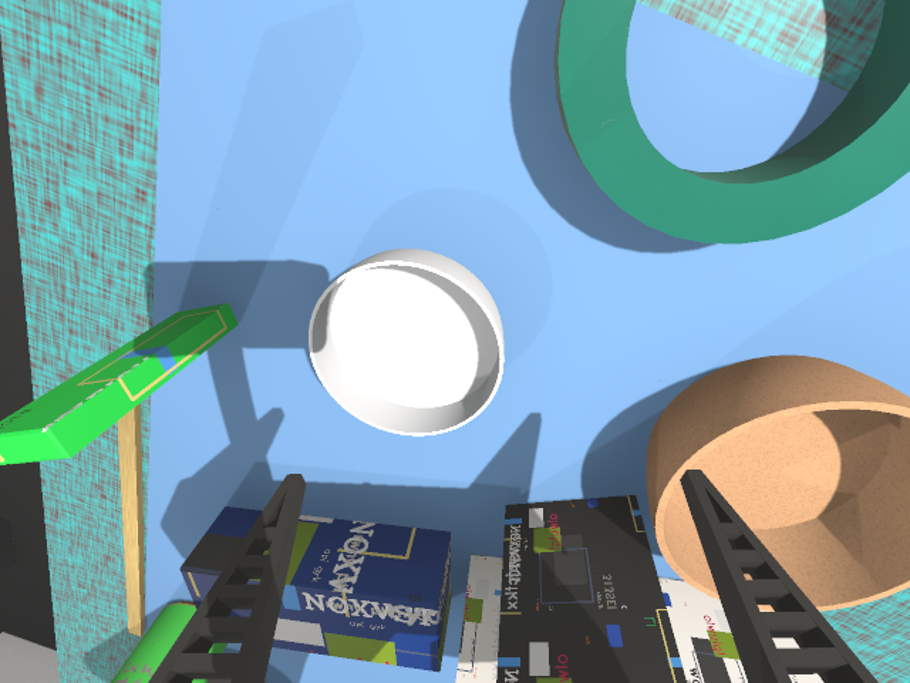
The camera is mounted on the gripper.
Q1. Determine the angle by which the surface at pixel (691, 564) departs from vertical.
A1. 3°

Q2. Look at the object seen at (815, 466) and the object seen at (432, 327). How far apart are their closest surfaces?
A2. 0.071 m

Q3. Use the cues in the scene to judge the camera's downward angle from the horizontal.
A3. 61°

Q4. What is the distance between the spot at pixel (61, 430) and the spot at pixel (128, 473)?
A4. 0.162 m

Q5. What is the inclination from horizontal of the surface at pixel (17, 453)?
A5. 0°

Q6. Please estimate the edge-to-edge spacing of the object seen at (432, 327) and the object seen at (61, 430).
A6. 0.043 m

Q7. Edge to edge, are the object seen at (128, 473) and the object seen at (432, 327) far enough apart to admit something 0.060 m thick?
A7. Yes

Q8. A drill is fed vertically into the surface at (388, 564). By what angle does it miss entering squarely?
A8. 90°

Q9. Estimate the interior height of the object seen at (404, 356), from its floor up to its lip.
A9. 0.018 m

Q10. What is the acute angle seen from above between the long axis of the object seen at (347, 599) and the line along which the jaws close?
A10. 1°

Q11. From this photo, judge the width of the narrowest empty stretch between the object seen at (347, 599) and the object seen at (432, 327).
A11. 0.083 m

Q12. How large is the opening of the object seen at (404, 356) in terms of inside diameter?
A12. 0.078 m

